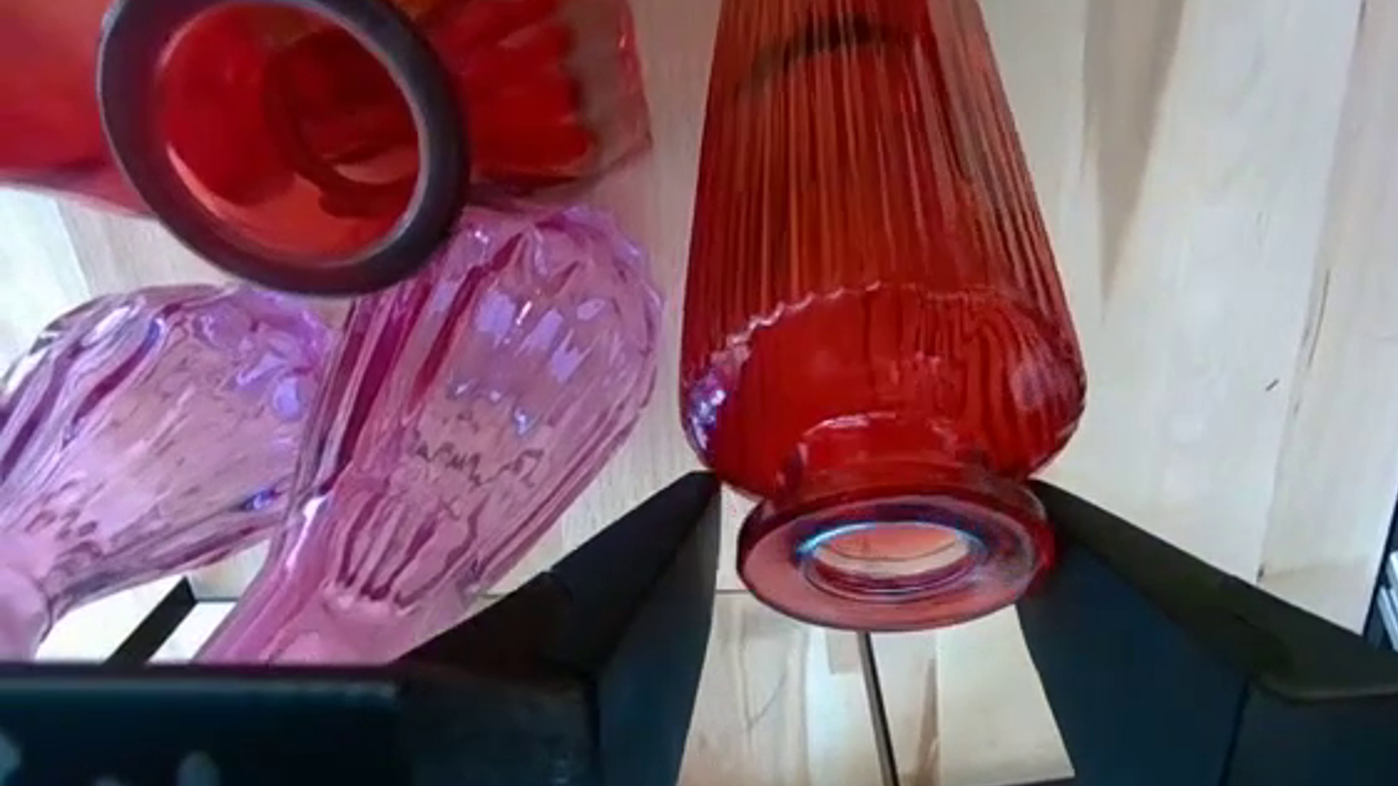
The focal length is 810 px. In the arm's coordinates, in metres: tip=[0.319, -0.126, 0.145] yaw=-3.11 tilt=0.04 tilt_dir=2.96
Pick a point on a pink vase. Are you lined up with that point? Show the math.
Pink vase: pixel (511, 376)
Where the gripper would land: (875, 507)
Error right in the picture ≈ -0.067 m
Error up in the picture ≈ -0.003 m
Picture right, in the arm's axes = (cos(yaw), sin(yaw)) = (cos(-3.11), sin(-3.11)) = (-1.000, -0.032)
Picture up, in the arm's axes = (-sin(yaw), cos(yaw)) = (0.032, -1.000)
Move = error right · picture right + error up · picture up = -0.067 · (-1.000, -0.032) + (-0.003) · (0.032, -1.000) = (0.067, 0.005) m
Goal = tip + move = (0.319, -0.126) + (0.067, 0.005) = (0.386, -0.121) m
Length of the move = √(0.067² + 0.005²) = 0.067 m
Lined up (within 0.02 m)? 0.067 ≥ 0.02, so no
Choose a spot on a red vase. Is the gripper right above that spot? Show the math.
Red vase: pixel (881, 369)
Where the gripper would land: (875, 507)
Error right in the picture ≈ -0.002 m
Error up in the picture ≈ 0.026 m
Picture right, in the arm's axes = (cos(yaw), sin(yaw)) = (cos(-3.11), sin(-3.11)) = (-1.000, -0.032)
Picture up, in the arm's axes = (-sin(yaw), cos(yaw)) = (0.032, -1.000)
Move = error right · picture right + error up · picture up = -0.002 · (-1.000, -0.032) + 0.026 · (0.032, -1.000) = (0.003, -0.026) m
Goal = tip + move = (0.319, -0.126) + (0.003, -0.026) = (0.322, -0.152) m
Length of the move = √(0.003² + (-0.026)²) = 0.026 m
Lined up (within 0.02 m)? 0.026 ≥ 0.02, so no
